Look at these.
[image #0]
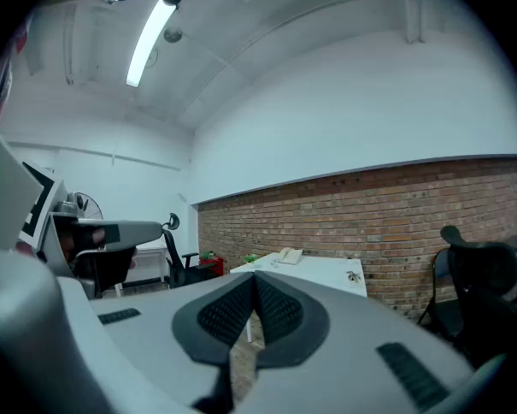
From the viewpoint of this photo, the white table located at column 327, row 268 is 76.1 cm away.
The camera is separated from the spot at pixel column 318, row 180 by 107.1 cm.
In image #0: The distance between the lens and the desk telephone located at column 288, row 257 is 98.4 cm.
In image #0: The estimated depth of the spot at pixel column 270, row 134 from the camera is 123.4 cm.
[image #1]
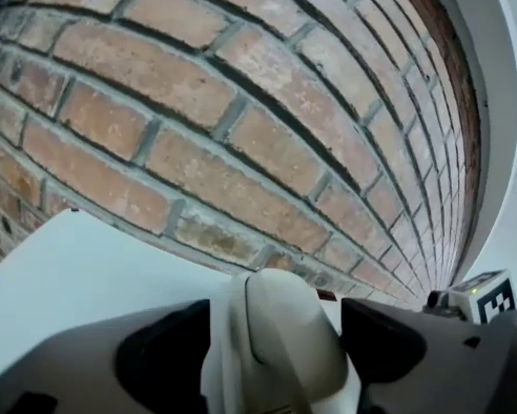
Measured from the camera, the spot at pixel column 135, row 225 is 14.9 cm away.
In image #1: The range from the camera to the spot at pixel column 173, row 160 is 13.6 cm.
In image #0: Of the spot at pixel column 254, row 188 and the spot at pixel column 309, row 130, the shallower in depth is the spot at pixel column 309, row 130.
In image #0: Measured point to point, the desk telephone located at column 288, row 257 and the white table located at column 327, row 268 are 31.2 cm apart.
